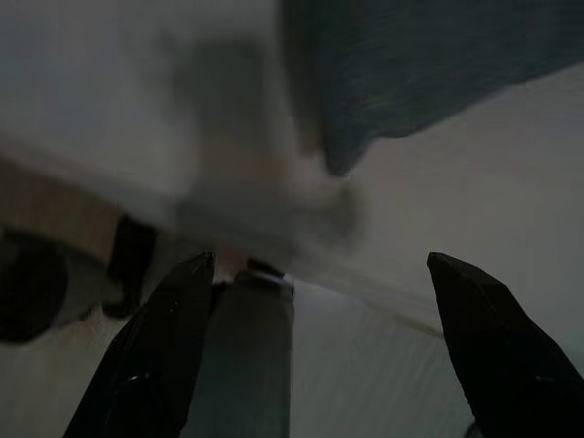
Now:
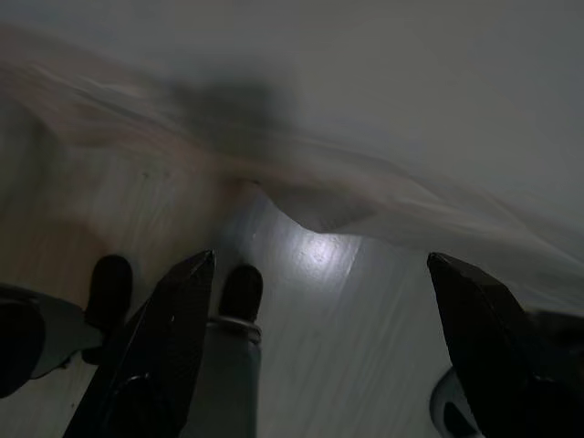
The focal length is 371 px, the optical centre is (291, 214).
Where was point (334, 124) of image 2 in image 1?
hidden
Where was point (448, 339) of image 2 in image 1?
on the gripper
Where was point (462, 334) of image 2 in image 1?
on the gripper
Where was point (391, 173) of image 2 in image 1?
hidden
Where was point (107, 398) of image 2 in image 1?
on the gripper
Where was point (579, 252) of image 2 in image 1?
out of view
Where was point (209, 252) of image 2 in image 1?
on the gripper
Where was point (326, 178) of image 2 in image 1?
hidden
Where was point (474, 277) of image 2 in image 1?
on the gripper
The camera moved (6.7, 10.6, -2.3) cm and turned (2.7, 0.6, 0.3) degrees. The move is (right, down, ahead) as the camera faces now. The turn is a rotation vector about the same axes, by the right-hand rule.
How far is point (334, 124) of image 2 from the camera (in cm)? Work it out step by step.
Match in image 1: hidden, so can't triangulate
Depth ≈ 21.3 cm
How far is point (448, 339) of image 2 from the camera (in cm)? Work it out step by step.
Match in image 1: it moves with the camera, so can't triangulate
Depth ≈ 9.8 cm
